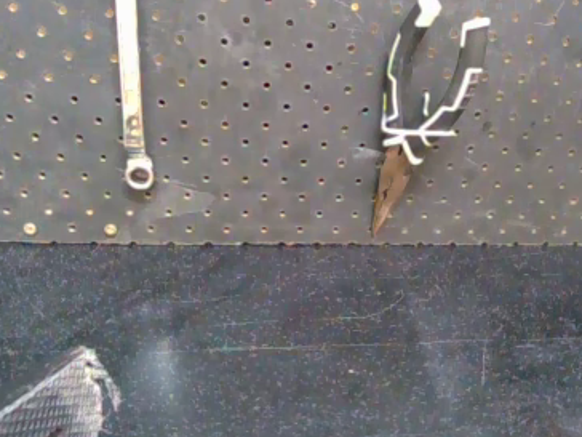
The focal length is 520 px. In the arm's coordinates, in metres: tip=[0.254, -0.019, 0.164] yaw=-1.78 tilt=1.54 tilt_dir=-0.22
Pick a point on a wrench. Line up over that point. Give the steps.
Wrench: at (125, 39)
Spot straight below the gripper: below the picture
Offset right in the picture ~ -0.138 m
Offset up in the picture ~ 0.230 m
Picture right, in the arm's axes = (cos(yaw), sin(yaw)) = (cos(-1.78), sin(-1.78)) = (-0.208, -0.978)
Picture up, in the arm's axes = (-sin(yaw), cos(yaw)) = (0.978, -0.208)
Move = offset right * picture right + offset up * picture up = -0.138 * (-0.208, -0.978) + 0.230 * (0.978, -0.208) = (0.254, 0.087) m
Goal = tip + move = (0.254, -0.019) + (0.254, 0.087) = (0.508, 0.068) m
Distance to move = sqrt(0.254**2 + 0.087**2) = 0.268 m
Lined up already (within 0.02 m)? 0.268 >= 0.02, so no
